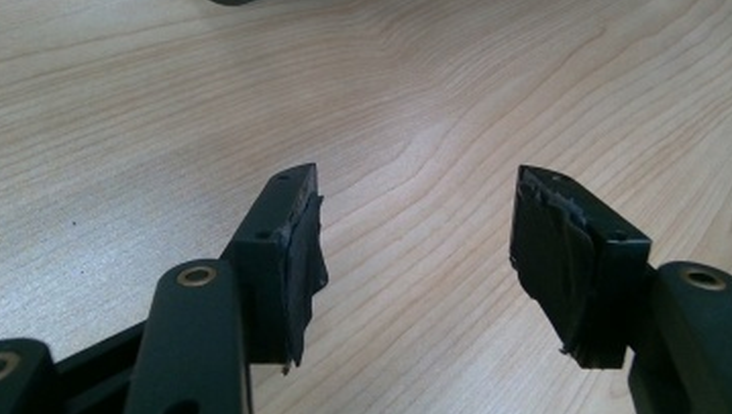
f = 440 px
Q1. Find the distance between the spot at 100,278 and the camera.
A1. It's about 13 centimetres away.

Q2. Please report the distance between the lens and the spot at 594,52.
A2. Close to 24 centimetres.

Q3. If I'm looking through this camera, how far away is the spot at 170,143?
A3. The depth is 15 centimetres.

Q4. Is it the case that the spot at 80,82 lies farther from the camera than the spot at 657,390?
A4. yes

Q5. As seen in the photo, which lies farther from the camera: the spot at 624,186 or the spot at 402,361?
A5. The farther one is the spot at 624,186.

